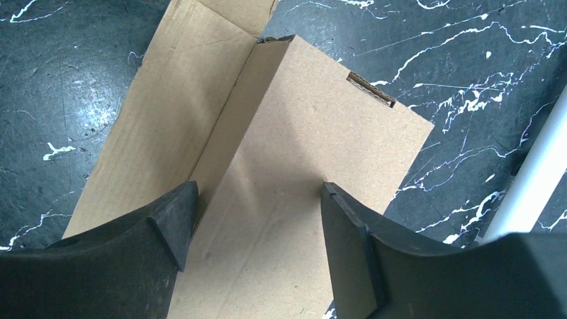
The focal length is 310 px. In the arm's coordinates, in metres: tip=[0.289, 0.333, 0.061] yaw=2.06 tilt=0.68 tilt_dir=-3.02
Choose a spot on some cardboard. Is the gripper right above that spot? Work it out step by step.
Cardboard: pixel (251, 118)
Spot straight below the gripper: (257, 188)
Offset right in the picture ≈ -0.003 m
Offset up in the picture ≈ 0.035 m
Picture right, in the arm's axes = (cos(yaw), sin(yaw)) = (cos(2.06), sin(2.06)) = (-0.470, 0.883)
Picture up, in the arm's axes = (-sin(yaw), cos(yaw)) = (-0.883, -0.470)
Move = offset right · picture right + offset up · picture up = -0.003 · (-0.470, 0.883) + 0.035 · (-0.883, -0.470) = (-0.029, -0.019) m
New position = tip + move = (0.289, 0.333) + (-0.029, -0.019) = (0.260, 0.314) m
Distance to move = √((-0.029)² + (-0.019)²) = 0.035 m
Lined up (within 0.02 m)? 0.035 ≥ 0.02, so no
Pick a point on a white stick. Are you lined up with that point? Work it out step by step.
White stick: pixel (549, 157)
Spot straight below the gripper: (257, 188)
Offset right in the picture ≈ 0.238 m
Offset up in the picture ≈ -0.009 m (as if seen from straight overhead; perspective puts the point's pixel above the landing spot)
Picture right, in the arm's axes = (cos(yaw), sin(yaw)) = (cos(2.06), sin(2.06)) = (-0.470, 0.883)
Picture up, in the arm's axes = (-sin(yaw), cos(yaw)) = (-0.883, -0.470)
Move = offset right · picture right + offset up · picture up = 0.238 · (-0.470, 0.883) + (-0.009) · (-0.883, -0.470) = (-0.104, 0.214) m
New position = tip + move = (0.289, 0.333) + (-0.104, 0.214) = (0.185, 0.547) m
Distance to move = √((-0.104)² + 0.214²) = 0.238 m
Lined up (within 0.02 m)? 0.238 ≥ 0.02, so no
